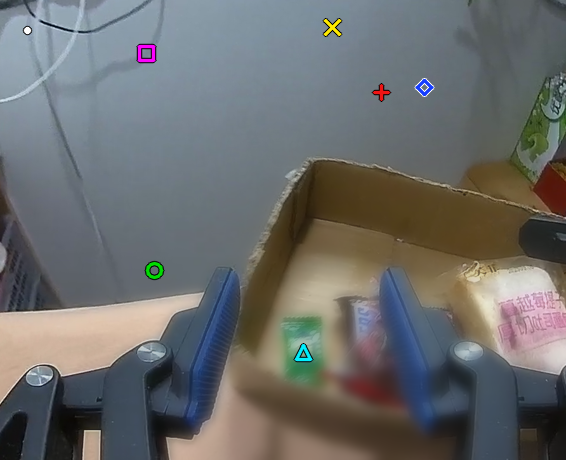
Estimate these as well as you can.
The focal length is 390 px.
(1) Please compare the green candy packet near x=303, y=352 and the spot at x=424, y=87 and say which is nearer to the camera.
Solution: the green candy packet near x=303, y=352
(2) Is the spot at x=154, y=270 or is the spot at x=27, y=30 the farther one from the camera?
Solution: the spot at x=154, y=270
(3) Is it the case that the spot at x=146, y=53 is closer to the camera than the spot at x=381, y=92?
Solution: yes
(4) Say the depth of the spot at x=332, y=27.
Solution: 0.531 m
